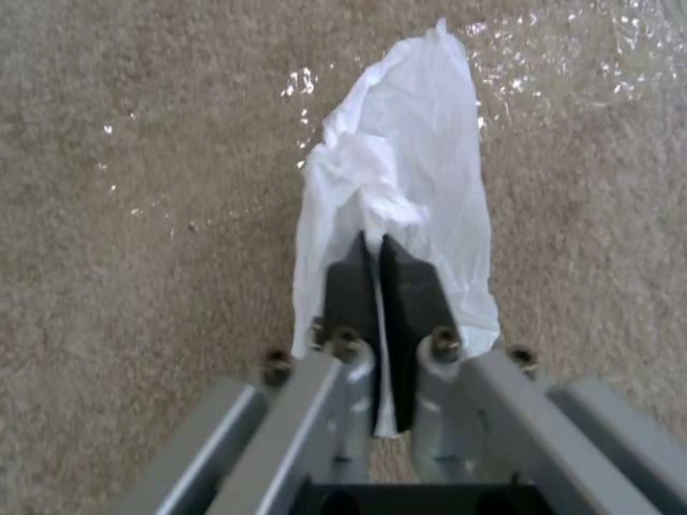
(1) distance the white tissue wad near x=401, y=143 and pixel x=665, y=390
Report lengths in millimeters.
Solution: around 128 mm
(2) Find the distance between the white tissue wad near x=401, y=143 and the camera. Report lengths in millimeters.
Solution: around 144 mm
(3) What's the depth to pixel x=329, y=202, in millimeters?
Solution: around 137 mm
